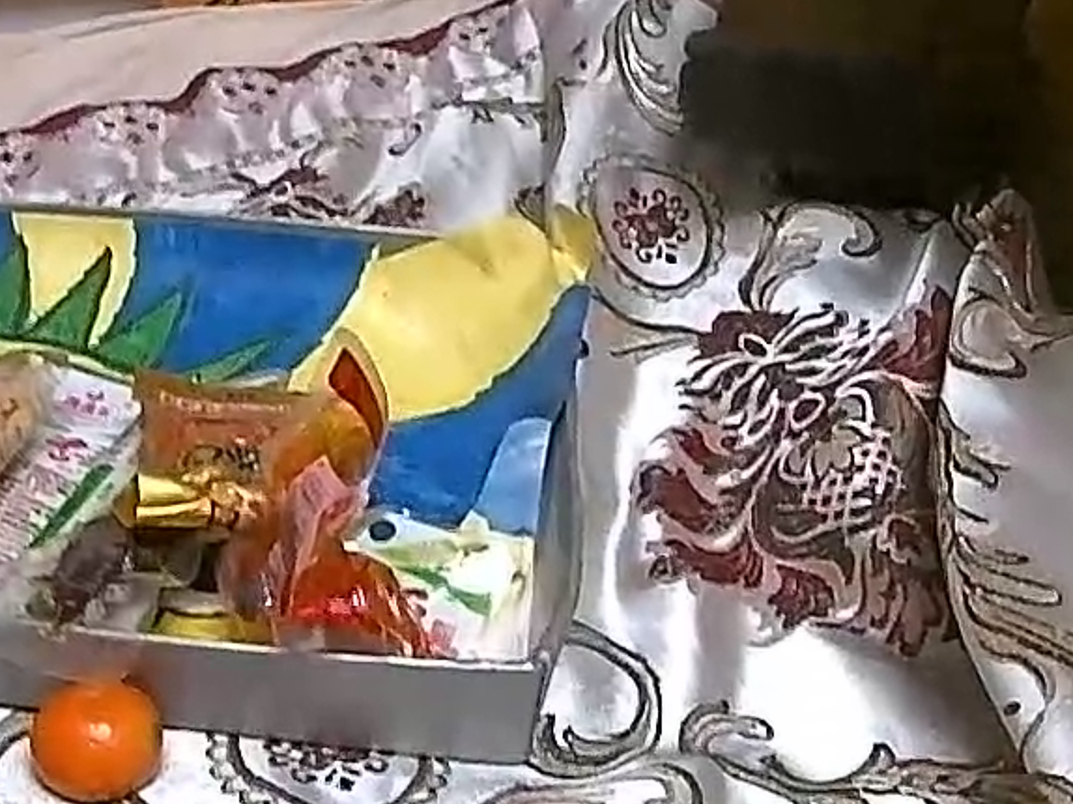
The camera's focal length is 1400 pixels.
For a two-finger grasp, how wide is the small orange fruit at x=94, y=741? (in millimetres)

Approximately 35 millimetres

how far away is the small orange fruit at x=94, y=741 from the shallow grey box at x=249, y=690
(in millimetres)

Approximately 43 millimetres

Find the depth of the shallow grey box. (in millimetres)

Approximately 365 millimetres

